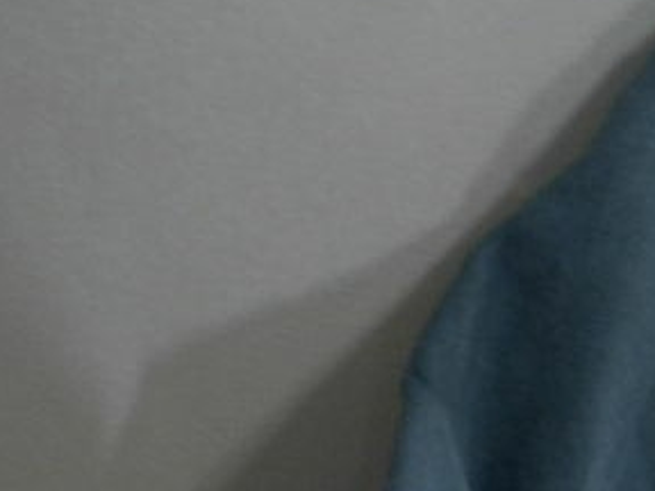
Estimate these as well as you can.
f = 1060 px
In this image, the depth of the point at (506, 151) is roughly 7.2 in.
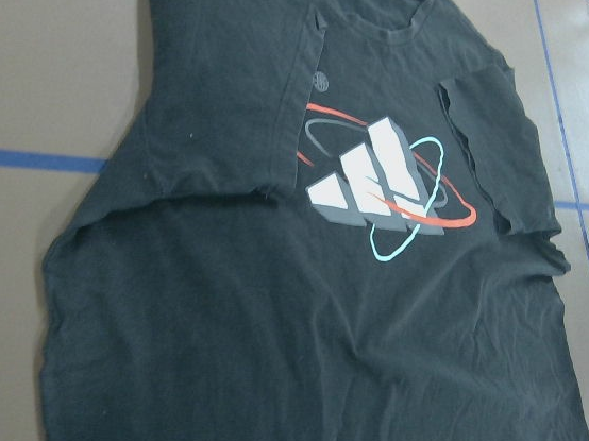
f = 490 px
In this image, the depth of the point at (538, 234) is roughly 22.5 in.
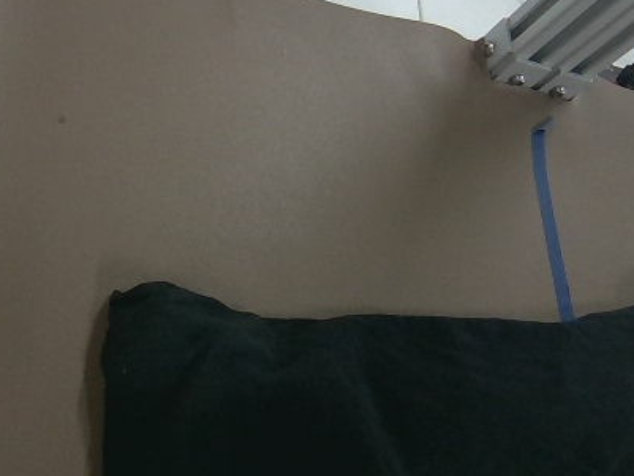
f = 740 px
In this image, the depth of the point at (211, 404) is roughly 11.7 in.
